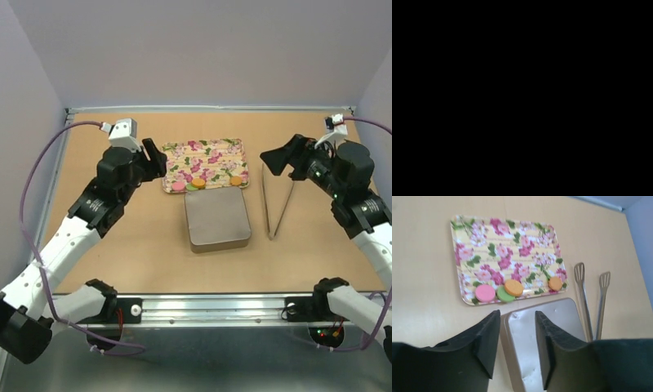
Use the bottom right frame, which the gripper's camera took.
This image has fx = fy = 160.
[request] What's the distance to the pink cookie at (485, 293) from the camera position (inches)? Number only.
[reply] 14
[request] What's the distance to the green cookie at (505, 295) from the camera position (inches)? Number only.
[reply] 14
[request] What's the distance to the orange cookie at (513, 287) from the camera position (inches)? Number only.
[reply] 15
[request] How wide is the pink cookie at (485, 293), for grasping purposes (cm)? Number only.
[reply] 4
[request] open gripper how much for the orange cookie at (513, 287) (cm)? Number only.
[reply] 5
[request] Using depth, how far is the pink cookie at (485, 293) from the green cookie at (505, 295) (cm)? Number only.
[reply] 4
